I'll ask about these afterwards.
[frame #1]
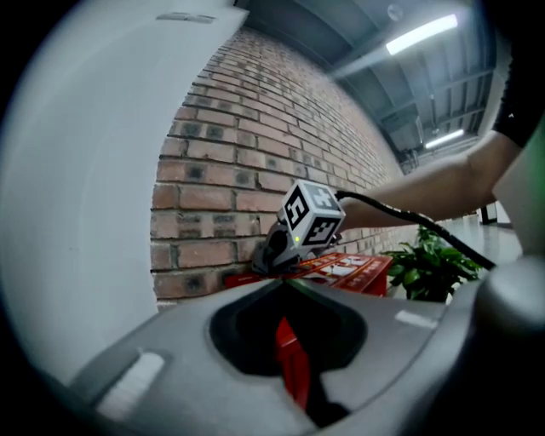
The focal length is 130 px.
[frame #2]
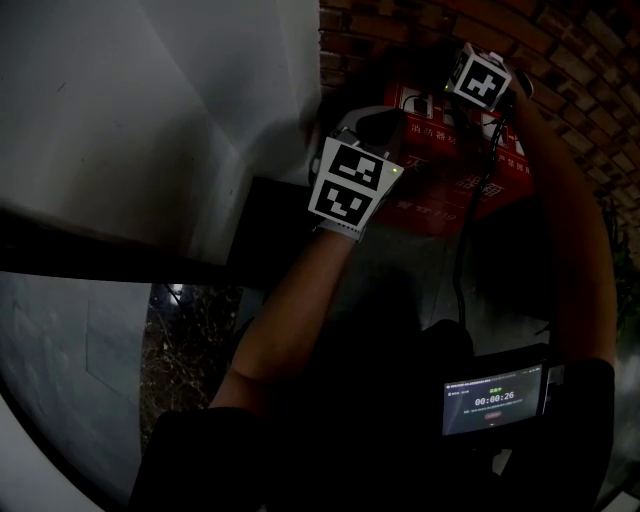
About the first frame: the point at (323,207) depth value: 0.163m
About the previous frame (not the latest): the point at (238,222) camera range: 0.287m
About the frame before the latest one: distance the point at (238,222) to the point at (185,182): 0.147m
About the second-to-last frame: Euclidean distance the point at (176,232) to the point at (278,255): 0.215m
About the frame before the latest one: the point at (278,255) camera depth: 0.269m
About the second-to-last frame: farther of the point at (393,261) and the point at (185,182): the point at (393,261)
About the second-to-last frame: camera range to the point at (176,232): 0.217m
